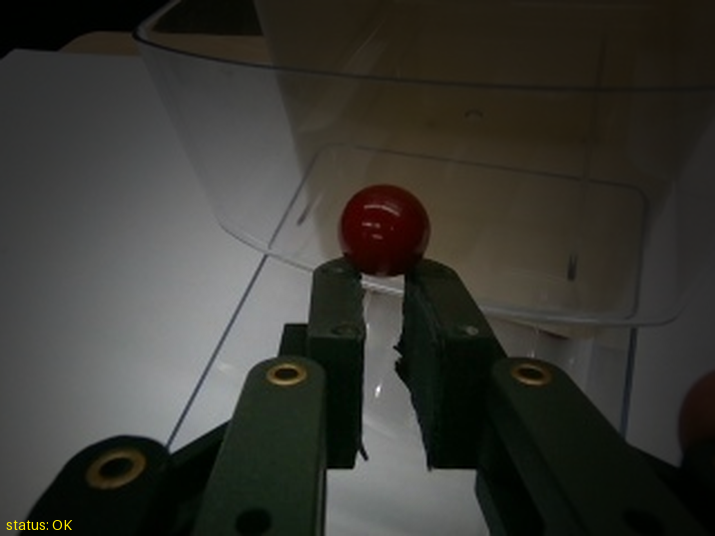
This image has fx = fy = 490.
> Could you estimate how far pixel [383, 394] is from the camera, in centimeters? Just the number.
22.1
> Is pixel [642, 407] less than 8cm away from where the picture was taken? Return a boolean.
False
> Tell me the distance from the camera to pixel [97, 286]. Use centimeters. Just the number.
29.1
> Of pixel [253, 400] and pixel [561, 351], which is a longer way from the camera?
pixel [561, 351]
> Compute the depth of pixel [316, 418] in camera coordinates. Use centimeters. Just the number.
6.1
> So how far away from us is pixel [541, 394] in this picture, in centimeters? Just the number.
6.8
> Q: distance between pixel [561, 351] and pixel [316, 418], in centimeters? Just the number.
19.0
